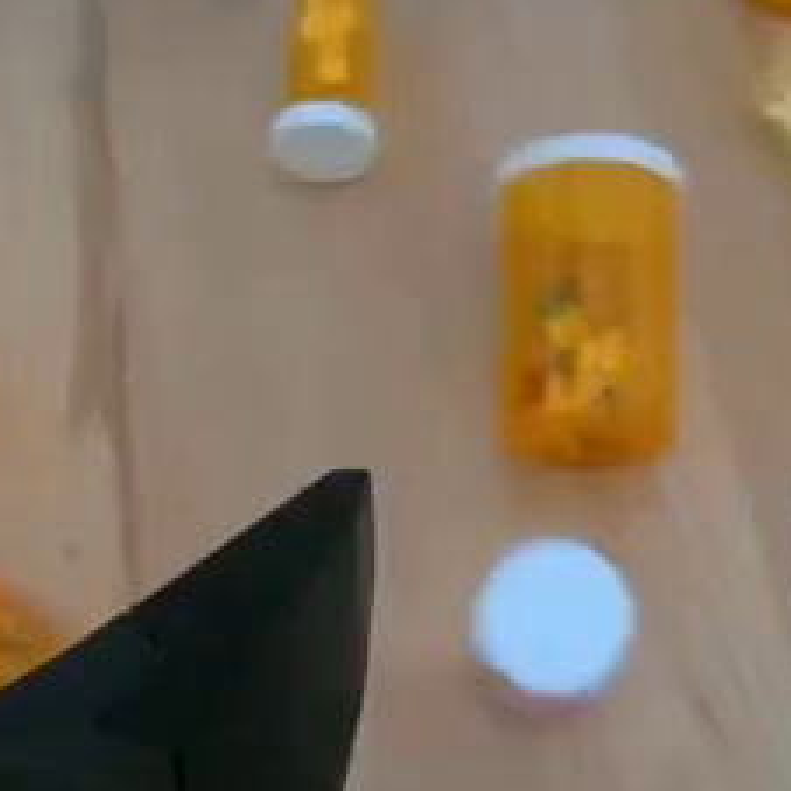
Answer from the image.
Viewing this photo on a small screen that starts at the top and scrolls down, which of the small upright white-capped bottle at (x=554, y=624) or the toppled bottle at (x=582, y=295) comes into view last? Answer: The small upright white-capped bottle
Should a person facing the camera turn right to look at the toppled bottle at (x=582, y=295)? Answer: No
